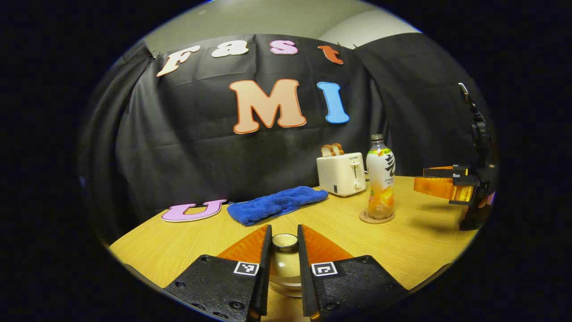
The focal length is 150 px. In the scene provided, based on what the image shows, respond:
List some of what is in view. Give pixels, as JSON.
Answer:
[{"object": "lid", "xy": [284, 264]}]

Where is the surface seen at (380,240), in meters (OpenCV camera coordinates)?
(0.154, 0.141, 0.161)

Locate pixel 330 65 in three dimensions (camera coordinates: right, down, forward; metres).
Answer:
(0.304, -0.760, 0.720)

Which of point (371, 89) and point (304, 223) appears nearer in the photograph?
point (304, 223)

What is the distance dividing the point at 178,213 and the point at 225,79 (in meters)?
0.739

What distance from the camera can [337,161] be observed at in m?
0.432

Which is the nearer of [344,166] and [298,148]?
[344,166]

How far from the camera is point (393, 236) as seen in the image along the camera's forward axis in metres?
0.157

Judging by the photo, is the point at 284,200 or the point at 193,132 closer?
the point at 284,200

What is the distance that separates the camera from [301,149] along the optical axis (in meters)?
0.684

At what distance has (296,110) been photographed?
667 mm

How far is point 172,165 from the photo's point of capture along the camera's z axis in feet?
1.711

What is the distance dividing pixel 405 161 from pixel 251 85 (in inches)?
41.13

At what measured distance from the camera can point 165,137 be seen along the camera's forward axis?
0.493 metres

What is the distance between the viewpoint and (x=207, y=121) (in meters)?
0.564

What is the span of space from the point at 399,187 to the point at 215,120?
2.726 ft

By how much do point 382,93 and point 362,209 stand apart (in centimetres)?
86.2

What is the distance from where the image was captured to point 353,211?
31.5 cm
